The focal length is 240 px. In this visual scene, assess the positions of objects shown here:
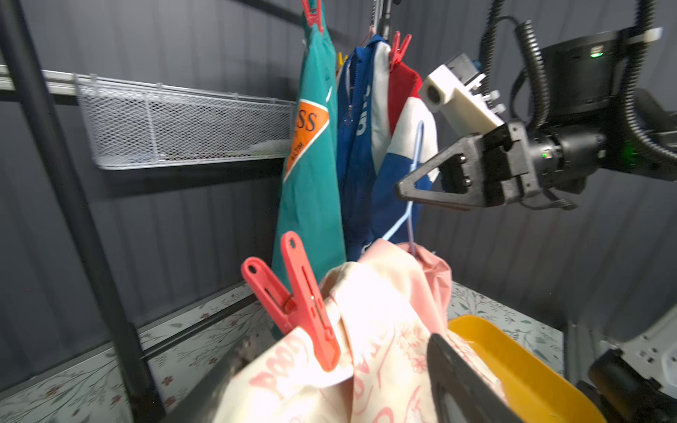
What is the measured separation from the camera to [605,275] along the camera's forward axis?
1.898 feet

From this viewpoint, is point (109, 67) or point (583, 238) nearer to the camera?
point (109, 67)

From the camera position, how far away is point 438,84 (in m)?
0.23

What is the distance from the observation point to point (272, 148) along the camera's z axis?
21.91 inches

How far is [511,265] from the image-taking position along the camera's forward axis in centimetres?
70.8

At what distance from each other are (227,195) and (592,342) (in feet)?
3.20

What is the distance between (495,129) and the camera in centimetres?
21.4

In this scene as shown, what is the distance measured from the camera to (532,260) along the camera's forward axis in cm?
67.1

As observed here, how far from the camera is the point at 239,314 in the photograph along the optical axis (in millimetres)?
576

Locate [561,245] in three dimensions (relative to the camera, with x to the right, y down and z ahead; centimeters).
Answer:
(58.6, 8.4, 62.2)

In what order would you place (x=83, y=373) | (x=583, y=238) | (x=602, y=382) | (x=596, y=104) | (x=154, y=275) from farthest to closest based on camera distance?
(x=583, y=238) → (x=154, y=275) → (x=83, y=373) → (x=602, y=382) → (x=596, y=104)

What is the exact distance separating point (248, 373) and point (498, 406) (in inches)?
2.84

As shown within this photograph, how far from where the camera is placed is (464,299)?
691mm

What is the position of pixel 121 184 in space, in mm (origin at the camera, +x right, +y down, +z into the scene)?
(-412, -47, 451)

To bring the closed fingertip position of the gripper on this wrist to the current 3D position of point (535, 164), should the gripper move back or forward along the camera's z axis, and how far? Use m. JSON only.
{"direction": "forward", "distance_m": 0.108}

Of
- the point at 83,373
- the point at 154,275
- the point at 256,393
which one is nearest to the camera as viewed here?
the point at 256,393

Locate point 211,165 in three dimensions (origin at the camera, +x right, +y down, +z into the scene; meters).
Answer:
(-0.300, -0.100, 0.559)

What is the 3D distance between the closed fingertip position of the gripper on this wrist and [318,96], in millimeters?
238

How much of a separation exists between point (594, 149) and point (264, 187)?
0.65 m

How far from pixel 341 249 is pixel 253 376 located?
23.3 cm

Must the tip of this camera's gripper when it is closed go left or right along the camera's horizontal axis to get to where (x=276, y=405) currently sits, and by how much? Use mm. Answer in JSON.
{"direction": "left", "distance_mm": 19}

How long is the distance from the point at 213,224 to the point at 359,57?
19.82 inches

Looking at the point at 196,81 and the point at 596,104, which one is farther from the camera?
the point at 196,81

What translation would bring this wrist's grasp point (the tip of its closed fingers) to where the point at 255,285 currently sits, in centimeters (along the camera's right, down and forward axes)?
(-3.6, -2.1, 0.6)

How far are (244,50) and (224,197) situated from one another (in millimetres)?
328

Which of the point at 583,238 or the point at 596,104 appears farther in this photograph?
the point at 583,238

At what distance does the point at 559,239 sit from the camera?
2.040 ft
